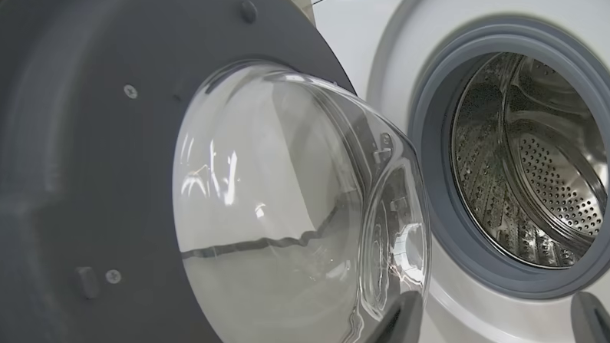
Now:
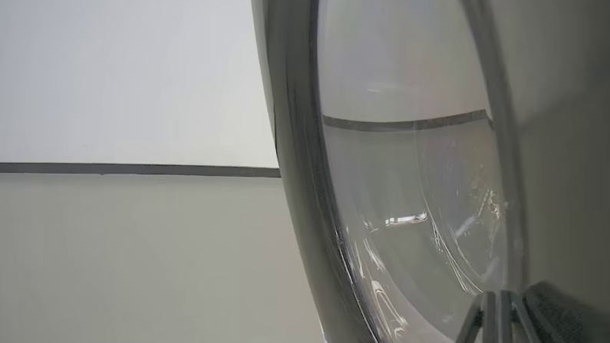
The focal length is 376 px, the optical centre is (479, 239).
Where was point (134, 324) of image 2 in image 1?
out of view
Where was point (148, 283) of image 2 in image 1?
out of view
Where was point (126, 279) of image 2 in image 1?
out of view
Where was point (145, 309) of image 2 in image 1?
out of view
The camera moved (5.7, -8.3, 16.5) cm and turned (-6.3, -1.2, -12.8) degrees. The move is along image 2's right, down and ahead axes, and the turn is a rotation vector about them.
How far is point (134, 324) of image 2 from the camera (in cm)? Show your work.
Match in image 1: out of view, so can't triangulate
Depth by eye ≈ 78.2 cm
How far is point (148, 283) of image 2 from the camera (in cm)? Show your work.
Match in image 1: out of view, so can't triangulate
Depth by eye ≈ 90.4 cm
